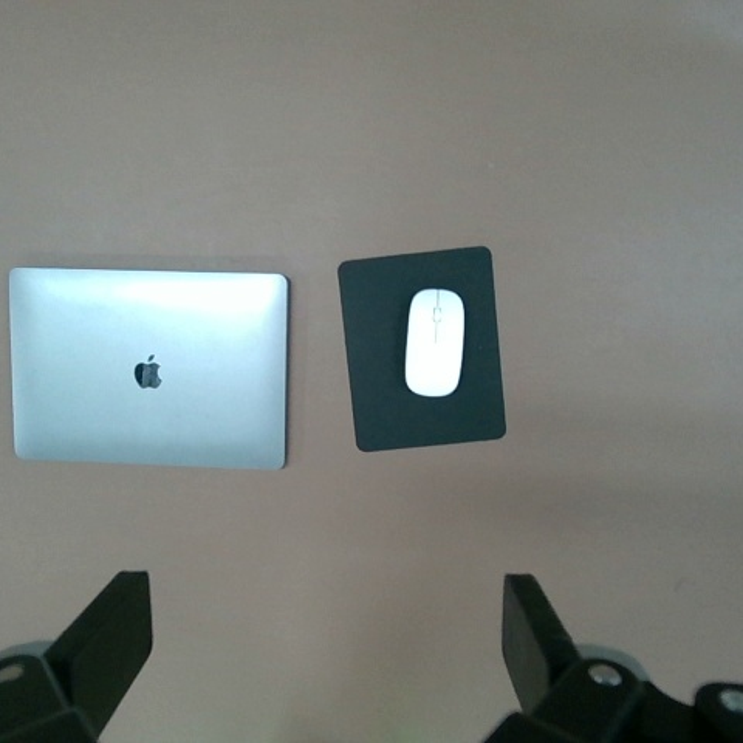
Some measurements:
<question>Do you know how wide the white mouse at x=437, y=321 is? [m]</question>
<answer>I'd put it at 0.056 meters.</answer>
